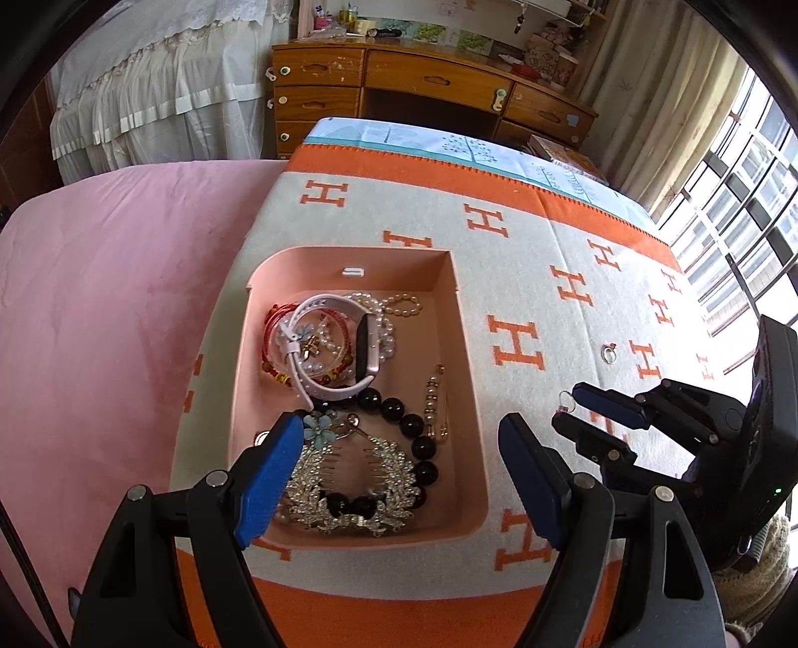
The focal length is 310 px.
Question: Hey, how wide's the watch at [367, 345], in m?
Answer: Around 0.057m.

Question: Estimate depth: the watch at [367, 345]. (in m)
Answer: Around 0.176m.

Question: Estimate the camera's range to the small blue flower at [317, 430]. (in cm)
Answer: Around 16.1cm.

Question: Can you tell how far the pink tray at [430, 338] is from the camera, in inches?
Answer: Around 8.7in.

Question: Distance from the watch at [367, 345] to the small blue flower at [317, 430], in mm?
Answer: Around 57mm.

